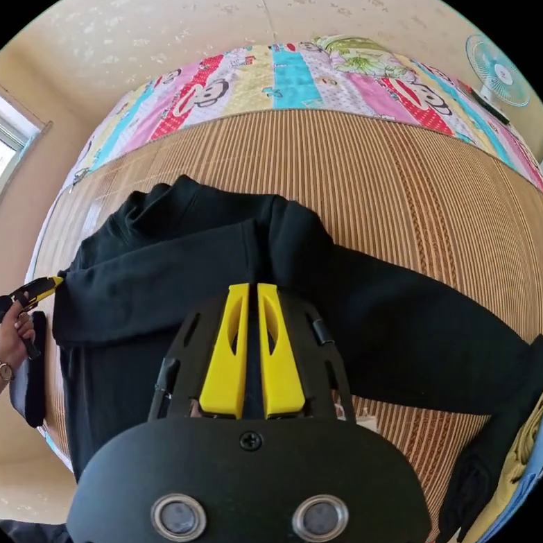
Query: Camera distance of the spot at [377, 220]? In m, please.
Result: Somewhere near 0.235 metres.
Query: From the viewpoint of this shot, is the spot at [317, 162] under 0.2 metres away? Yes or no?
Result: No.
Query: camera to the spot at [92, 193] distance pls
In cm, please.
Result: Approximately 39.0 centimetres.
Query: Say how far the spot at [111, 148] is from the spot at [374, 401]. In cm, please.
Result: Straight line: 93.0 centimetres.
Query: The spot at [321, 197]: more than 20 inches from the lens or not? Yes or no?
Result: No.
